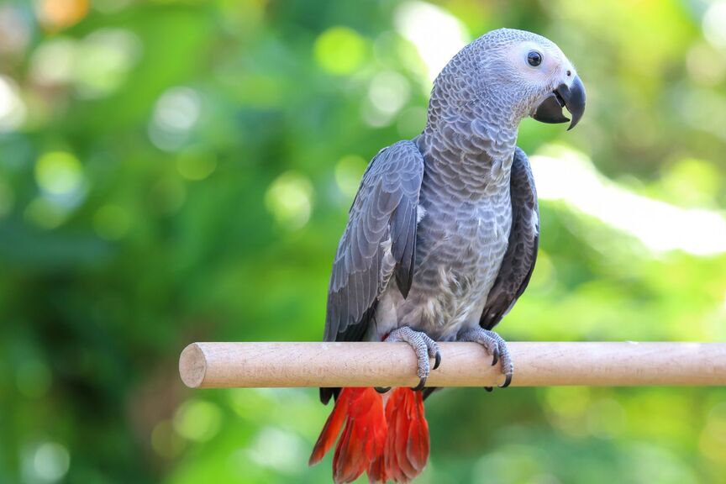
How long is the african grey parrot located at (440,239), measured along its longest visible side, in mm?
around 320mm
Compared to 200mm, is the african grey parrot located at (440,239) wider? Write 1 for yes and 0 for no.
0
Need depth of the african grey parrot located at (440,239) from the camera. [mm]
That's 859mm.
